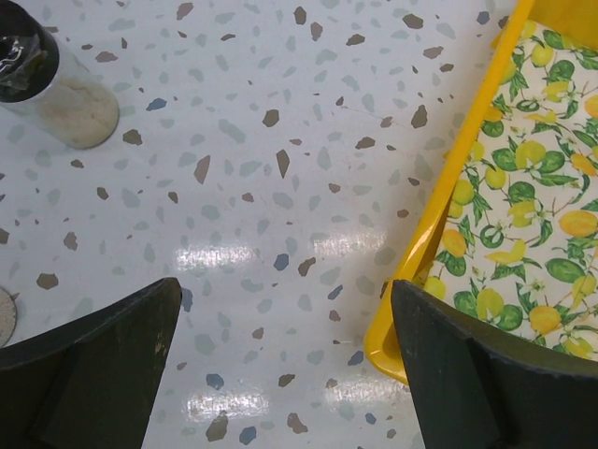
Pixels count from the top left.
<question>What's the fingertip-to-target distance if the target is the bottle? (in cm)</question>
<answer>23.8 centimeters</answer>
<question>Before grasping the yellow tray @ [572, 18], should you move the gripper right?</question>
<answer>yes</answer>
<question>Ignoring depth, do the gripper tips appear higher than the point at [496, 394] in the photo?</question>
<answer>yes</answer>
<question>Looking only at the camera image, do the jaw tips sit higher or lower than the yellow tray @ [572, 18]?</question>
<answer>lower</answer>
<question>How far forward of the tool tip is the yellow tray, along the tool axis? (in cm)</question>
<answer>28.0 centimeters</answer>
